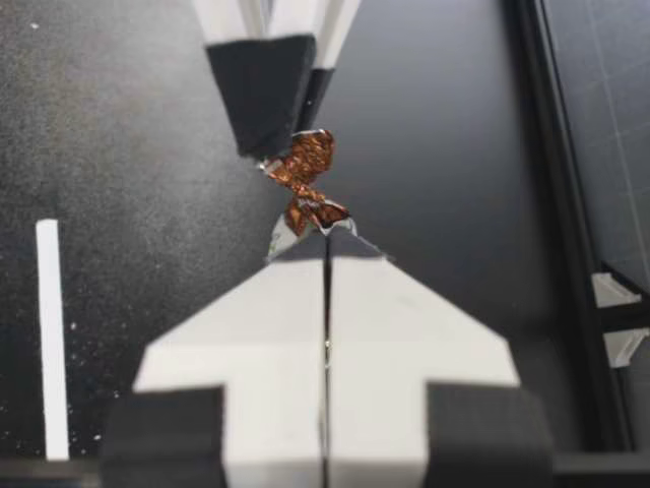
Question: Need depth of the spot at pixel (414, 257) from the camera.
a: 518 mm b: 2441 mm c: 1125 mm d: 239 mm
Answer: a

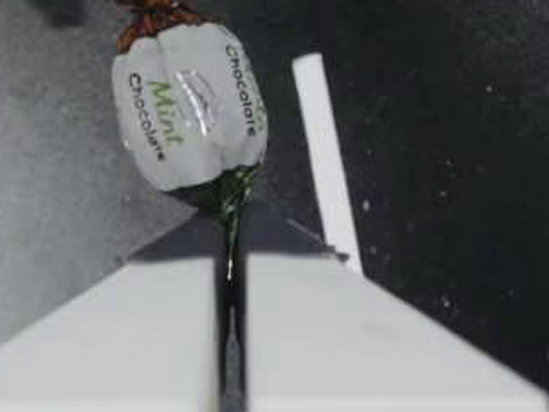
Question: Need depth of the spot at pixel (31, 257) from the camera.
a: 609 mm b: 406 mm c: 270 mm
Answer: b

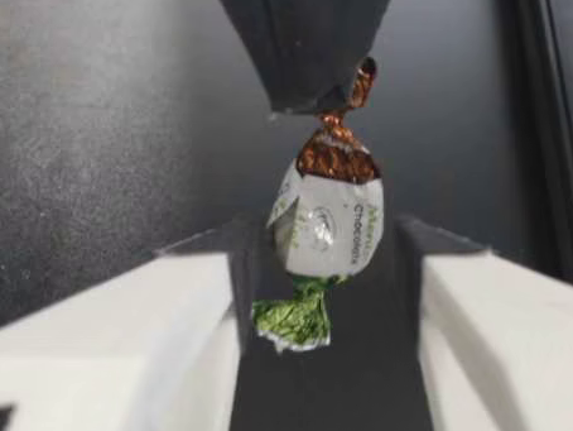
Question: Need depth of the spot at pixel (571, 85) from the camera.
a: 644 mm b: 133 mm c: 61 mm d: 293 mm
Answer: a

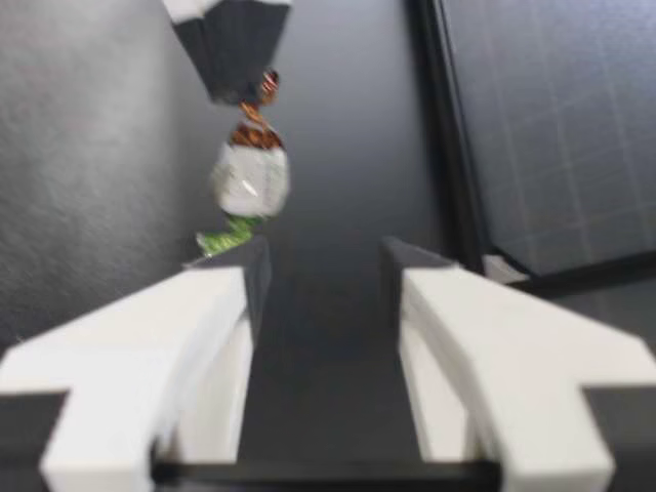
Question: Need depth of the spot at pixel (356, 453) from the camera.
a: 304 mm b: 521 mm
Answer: b

